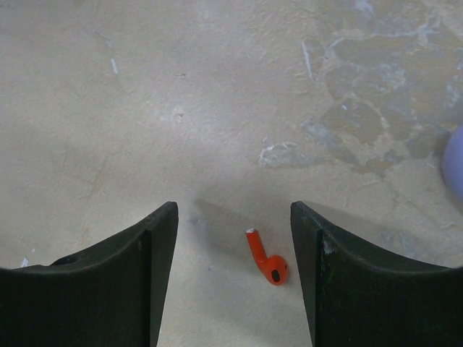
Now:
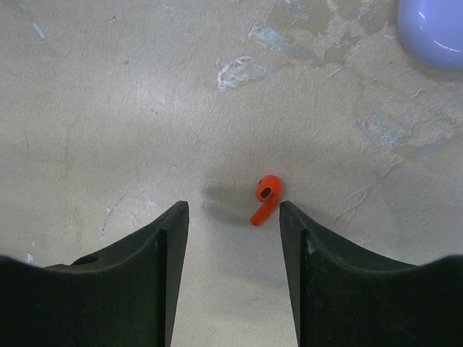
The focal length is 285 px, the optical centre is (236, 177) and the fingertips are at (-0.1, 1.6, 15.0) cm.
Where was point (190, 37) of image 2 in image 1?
[246, 111]
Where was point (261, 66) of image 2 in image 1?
[304, 156]
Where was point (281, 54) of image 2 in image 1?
[326, 151]
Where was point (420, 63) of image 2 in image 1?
[458, 199]
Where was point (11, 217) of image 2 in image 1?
[23, 218]
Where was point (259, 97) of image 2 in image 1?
[294, 183]
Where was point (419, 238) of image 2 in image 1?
out of view
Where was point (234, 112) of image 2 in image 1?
[266, 189]
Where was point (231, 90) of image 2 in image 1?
[269, 168]
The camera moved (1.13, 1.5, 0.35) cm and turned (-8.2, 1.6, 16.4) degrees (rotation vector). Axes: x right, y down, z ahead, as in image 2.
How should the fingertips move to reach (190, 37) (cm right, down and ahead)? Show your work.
Same point in image 1: (246, 111)
Lens distortion: small
With the camera's turn undone = (246, 111) rotated by (8.2, -1.6, -16.4) degrees = (213, 68)
Shift in y = 68 - 37 = 31 px
Pixels from centre = 68 - 177 = -109 px
Depth = (focal length · move down - pixels from centre · move ahead) / shift = (285 · 1.5 - (-109) · 0.35) / 31 = (427.5 - (-38.15)) / 31 = 465.65 / 31 = 15.0 cm
Right of the camera = (x - centre x) · depth / focal length = (190 - 236) · 15.0 / 285 = -2.4 cm
Down from the camera = (y - centre y) · depth / focal length = (37 - 177) · 15.0 / 285 = -7.4 cm
Offset = (right, down, depth) - fingertips = (-2.4, -7.4, 15.0) - (-0.1, 1.6, 15.0) = (-2.3, -9.0, 0.0) cm
Is that point where the fingertips would close? no
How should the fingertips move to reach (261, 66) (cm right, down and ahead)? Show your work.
Same point in image 1: (304, 156)
Lens distortion: small
With the camera's turn undone = (304, 156) rotated by (8.2, -1.6, -16.4) degrees = (283, 97)
Shift in y = 97 - 66 = 31 px
Pixels from centre = 97 - 177 = -80 px
Depth = (focal length · move down - pixels from centre · move ahead) / shift = (285 · 1.5 - (-80) · 0.35) / 31 = (427.5 - (-28)) / 31 = 455.5 / 31 = 14.7 cm
Right of the camera = (x - centre x) · depth / focal length = (261 - 236) · 14.7 / 285 = 1.3 cm
Down from the camera = (y - centre y) · depth / focal length = (66 - 177) · 14.7 / 285 = -5.7 cm
Offset = (right, down, depth) - fingertips = (1.3, -5.7, 14.7) - (-0.1, 1.6, 15.0) = (1.4, -7.3, -0.3) cm
Is that point where the fingertips would close? no
